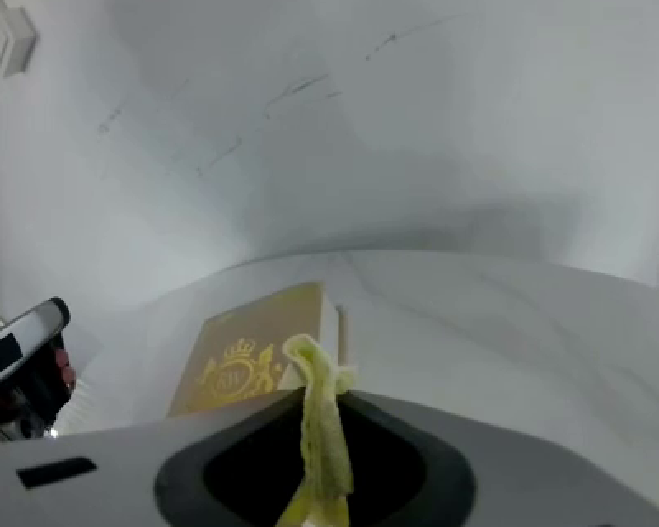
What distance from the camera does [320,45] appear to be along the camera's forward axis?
214 mm

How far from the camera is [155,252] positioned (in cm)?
43.7

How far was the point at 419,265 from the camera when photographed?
22.4 centimetres

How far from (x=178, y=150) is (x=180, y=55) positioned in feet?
0.42

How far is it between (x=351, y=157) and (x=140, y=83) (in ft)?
0.98

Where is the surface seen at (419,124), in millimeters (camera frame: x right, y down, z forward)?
(105, -162, 261)

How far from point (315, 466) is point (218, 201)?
36.0 centimetres

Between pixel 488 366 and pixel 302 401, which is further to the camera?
pixel 488 366

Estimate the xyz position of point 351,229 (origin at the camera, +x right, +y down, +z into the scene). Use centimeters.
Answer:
(3.3, -5.0, 36.6)

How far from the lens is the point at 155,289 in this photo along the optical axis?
514mm

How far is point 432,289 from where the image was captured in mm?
199

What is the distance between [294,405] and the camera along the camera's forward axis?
87mm

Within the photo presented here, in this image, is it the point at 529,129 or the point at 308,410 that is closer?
the point at 308,410

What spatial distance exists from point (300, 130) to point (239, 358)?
0.26m

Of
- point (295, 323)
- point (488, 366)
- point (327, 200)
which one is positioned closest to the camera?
point (488, 366)

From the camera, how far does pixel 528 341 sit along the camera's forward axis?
0.13m

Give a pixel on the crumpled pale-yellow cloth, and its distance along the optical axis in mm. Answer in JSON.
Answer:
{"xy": [323, 442], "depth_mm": 86}

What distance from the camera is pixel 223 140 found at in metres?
0.29
